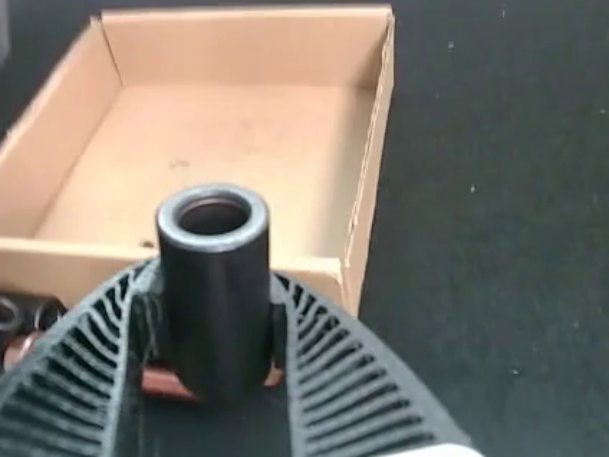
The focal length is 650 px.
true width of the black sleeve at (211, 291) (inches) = 0.7
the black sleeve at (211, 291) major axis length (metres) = 0.042
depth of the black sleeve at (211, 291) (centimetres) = 10.8
